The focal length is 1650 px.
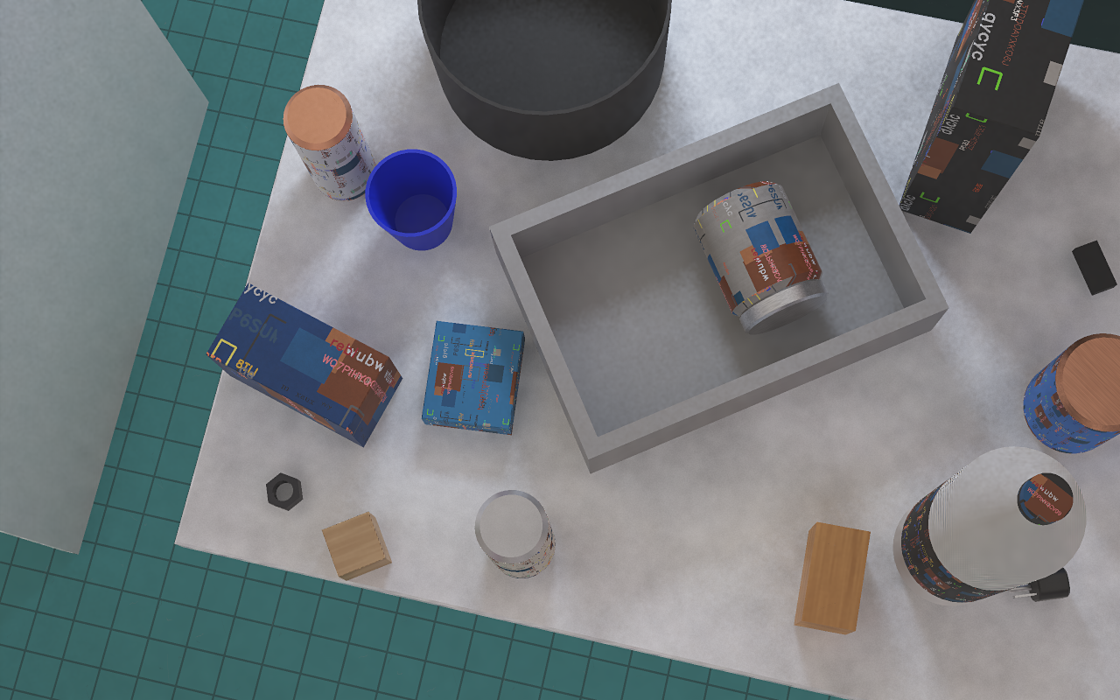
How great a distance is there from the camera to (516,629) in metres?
1.954

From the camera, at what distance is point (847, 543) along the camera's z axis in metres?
1.248

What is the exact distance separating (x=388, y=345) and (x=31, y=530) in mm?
681

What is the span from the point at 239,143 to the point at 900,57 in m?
0.992

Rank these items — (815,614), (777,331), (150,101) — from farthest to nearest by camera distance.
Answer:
(150,101) > (777,331) > (815,614)

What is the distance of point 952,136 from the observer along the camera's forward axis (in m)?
1.182

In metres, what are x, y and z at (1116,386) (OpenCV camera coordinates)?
(0.409, 0.027, 1.214)

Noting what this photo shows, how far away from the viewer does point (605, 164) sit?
1.382 m

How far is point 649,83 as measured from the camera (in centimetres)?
133.2

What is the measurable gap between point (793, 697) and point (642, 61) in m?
0.861

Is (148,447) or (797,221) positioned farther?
(148,447)

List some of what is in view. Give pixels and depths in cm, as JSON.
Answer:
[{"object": "jar", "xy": [760, 256], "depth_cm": 127.6}, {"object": "nut", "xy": [275, 486], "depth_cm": 132.2}]

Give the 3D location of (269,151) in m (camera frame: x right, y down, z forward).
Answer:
(-0.369, -0.251, 2.097)

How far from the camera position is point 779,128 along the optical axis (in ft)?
4.309

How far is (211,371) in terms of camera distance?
203.7 cm

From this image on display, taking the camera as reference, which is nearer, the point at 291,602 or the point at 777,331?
the point at 777,331

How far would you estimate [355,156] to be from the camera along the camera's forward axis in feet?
4.279

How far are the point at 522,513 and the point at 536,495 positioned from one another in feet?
0.451
